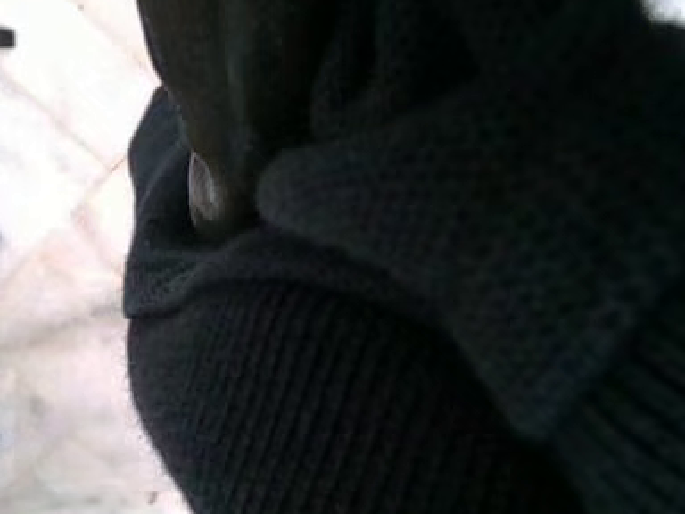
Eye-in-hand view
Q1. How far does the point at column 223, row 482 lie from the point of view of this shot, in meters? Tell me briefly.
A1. Maybe 0.061 meters.

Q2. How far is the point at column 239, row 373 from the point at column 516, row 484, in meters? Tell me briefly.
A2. It's about 0.027 meters.

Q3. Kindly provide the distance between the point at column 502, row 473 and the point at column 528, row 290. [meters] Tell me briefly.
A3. Around 0.017 meters.

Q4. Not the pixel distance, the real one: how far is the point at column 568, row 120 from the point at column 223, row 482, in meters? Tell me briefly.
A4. Somewhere around 0.045 meters.

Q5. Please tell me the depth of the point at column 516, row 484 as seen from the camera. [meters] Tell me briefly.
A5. 0.065 meters from the camera.

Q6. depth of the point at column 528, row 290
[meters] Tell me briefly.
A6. Estimated at 0.065 meters.

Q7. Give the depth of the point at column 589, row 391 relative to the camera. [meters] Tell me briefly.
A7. I'd say 0.063 meters.

